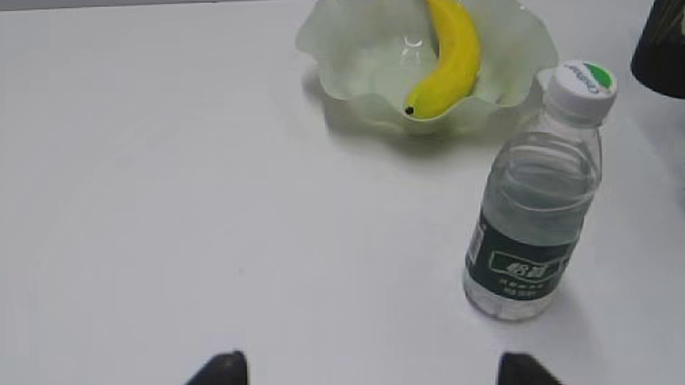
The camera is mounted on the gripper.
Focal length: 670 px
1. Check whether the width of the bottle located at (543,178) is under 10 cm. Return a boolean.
true
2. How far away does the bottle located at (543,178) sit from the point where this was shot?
0.345 m
